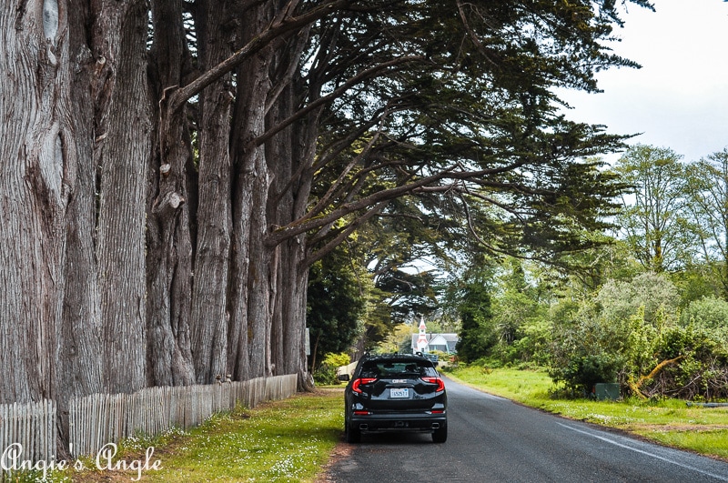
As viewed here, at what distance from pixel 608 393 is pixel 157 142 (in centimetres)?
1533

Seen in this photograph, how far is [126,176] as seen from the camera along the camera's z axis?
42.3 feet

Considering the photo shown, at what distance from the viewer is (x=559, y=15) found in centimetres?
1360

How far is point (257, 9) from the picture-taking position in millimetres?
21438

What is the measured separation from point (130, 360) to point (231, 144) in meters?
9.38

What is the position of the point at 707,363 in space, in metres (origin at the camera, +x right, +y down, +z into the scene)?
(9.81, 3.48, 23.62)

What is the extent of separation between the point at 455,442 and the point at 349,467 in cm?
370

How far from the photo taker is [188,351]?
1680 centimetres

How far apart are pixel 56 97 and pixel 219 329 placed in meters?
9.86

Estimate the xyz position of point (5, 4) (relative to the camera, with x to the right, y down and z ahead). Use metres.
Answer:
(-3.80, -2.52, 8.77)

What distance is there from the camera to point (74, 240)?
1088cm

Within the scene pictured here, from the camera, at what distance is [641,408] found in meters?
21.4

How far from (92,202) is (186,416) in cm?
496

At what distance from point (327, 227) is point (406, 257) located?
15.5m

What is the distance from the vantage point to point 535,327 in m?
62.0

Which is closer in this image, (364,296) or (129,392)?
(129,392)

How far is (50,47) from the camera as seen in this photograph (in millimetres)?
9219

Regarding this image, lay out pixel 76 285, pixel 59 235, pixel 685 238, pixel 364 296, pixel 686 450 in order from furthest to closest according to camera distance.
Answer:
pixel 685 238, pixel 364 296, pixel 686 450, pixel 76 285, pixel 59 235

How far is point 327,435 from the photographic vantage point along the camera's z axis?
15523 mm

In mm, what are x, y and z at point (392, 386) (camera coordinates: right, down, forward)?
(488, 2464, 14094)

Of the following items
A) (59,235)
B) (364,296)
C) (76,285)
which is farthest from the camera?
(364,296)

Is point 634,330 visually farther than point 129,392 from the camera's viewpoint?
Yes

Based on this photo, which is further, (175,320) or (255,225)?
(255,225)
